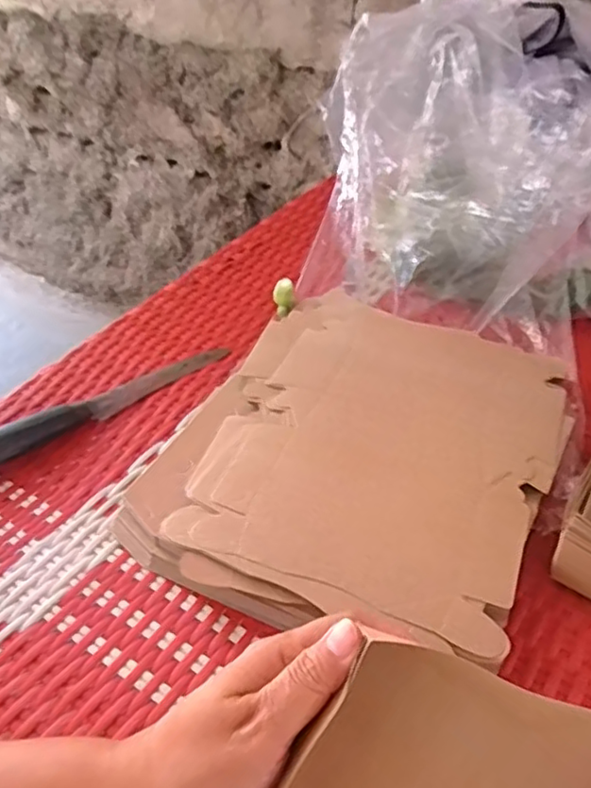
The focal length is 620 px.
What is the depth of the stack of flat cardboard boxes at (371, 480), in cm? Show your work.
Edges: (129, 486), (513, 604)
Physical size ≈ 30.7 cm
Apparent size = √((513 − 129)² + (604 − 486)²) = 402 px
Depth = focal length × physical size / apparent size = 620 × 30.7 / 402 = 47.3 cm
